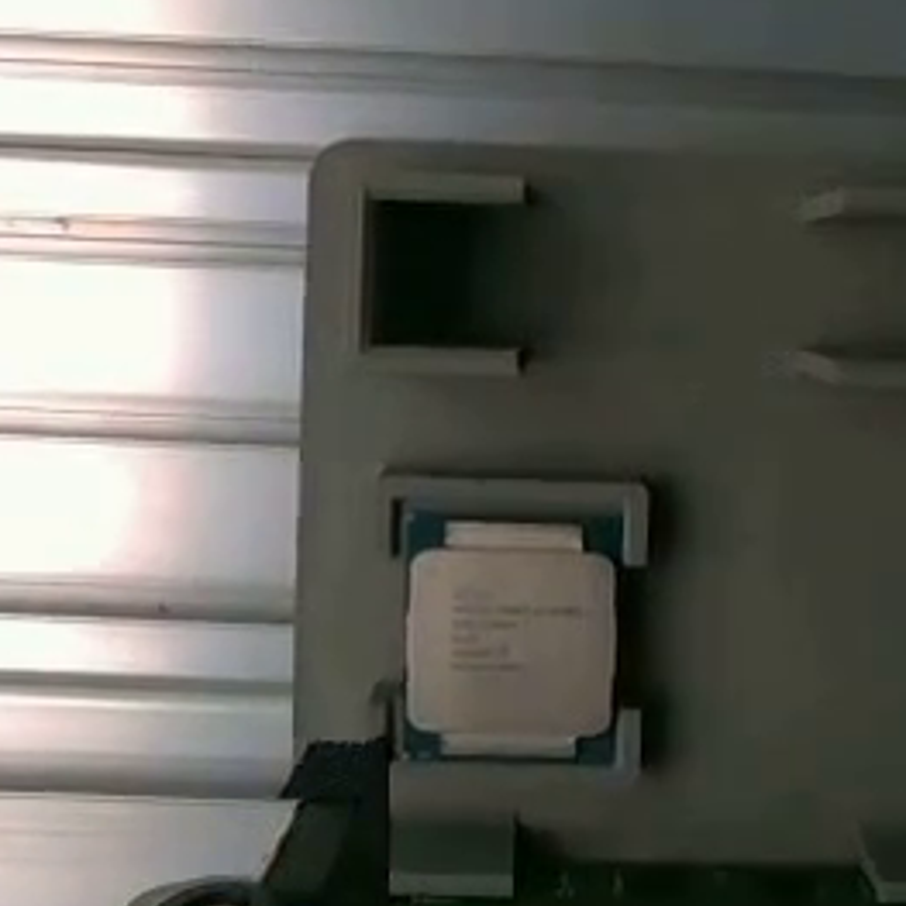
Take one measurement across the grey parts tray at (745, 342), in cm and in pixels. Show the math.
Real size ≈ 15.4 cm
Edge pixels: (776, 859), (803, 161)
Size in pixels = √((803 − 776)² + (859 − 161)²) = 699 px
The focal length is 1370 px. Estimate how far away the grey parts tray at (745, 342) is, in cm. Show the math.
Depth = focal length × real size ÷ size in pixels = 1370 × 15.4 ÷ 699 = 30.2 cm
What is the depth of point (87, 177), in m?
0.300
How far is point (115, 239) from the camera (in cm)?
30.1
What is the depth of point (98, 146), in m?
0.301
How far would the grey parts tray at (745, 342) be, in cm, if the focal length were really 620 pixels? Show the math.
Depth = focal length × real size ÷ size in pixels = 620 × 15.4 ÷ 699 = 13.7 cm
